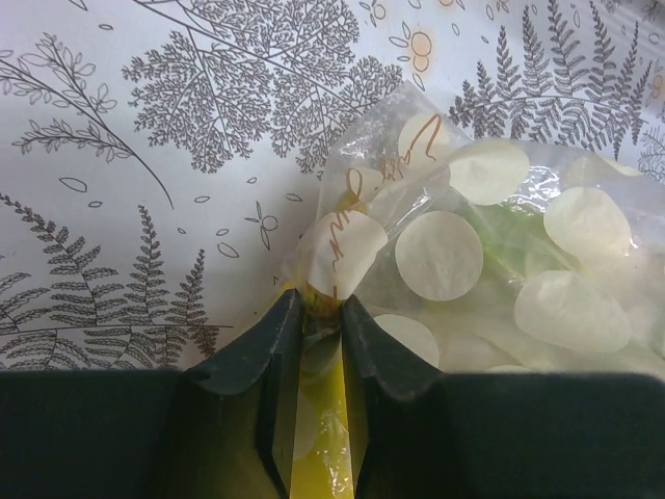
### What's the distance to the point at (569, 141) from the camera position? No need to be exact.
~24 cm.

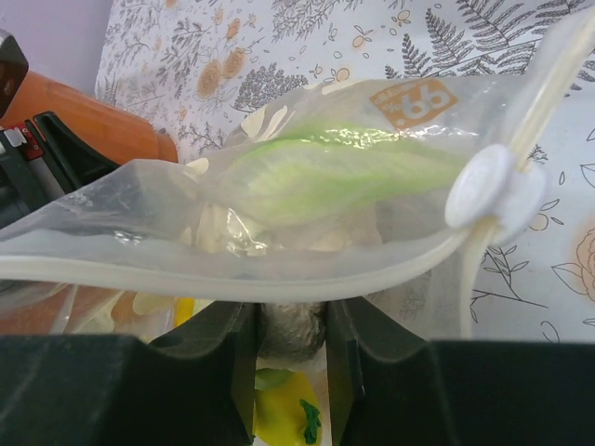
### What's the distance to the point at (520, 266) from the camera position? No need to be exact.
~17 cm.

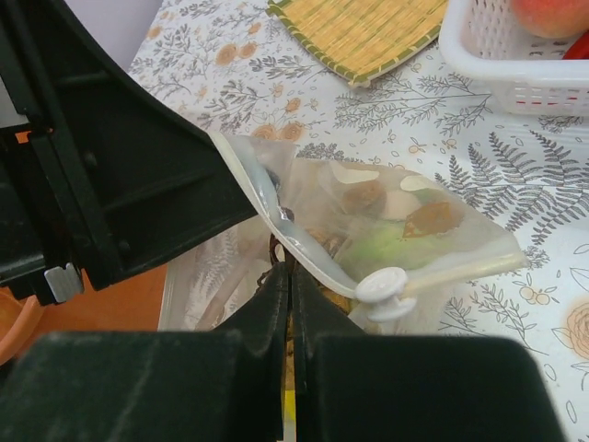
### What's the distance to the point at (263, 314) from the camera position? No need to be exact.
~9 cm.

